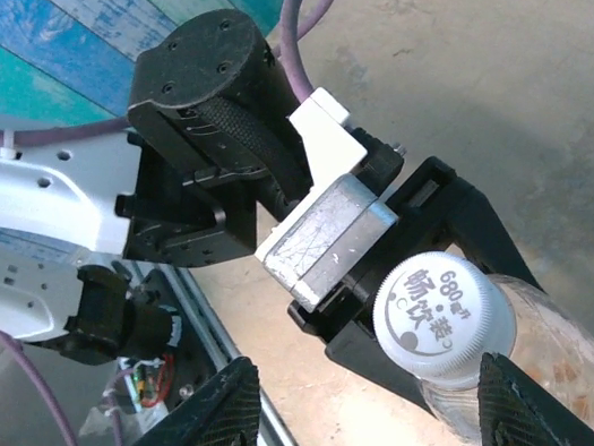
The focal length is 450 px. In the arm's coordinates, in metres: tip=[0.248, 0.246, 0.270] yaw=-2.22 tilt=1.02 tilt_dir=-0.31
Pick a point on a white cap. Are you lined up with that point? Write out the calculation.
White cap: pixel (441, 315)
Going straight down, the gripper lands at: (553, 419)
Gap right in the picture ≈ 0.013 m, ignoring height (the point only appears left of the landing spot because of the viewpoint)
Gap up in the picture ≈ 0.014 m
Picture right, in the arm's axes = (cos(yaw), sin(yaw)) = (cos(-2.22), sin(-2.22)) = (-0.605, -0.797)
Picture up, in the arm's axes = (-sin(yaw), cos(yaw)) = (0.797, -0.605)
Move = gap right * picture right + gap up * picture up = 0.013 * (-0.605, -0.797) + 0.014 * (0.797, -0.605) = (0.003, -0.019) m
New position = tip + move = (0.248, 0.246) + (0.003, -0.019) = (0.251, 0.227) m
Length of the move = sqrt(0.003^2 + (-0.019)^2) = 0.019 m
Lined up (within 0.02 m)? 0.019 < 0.02, so yes
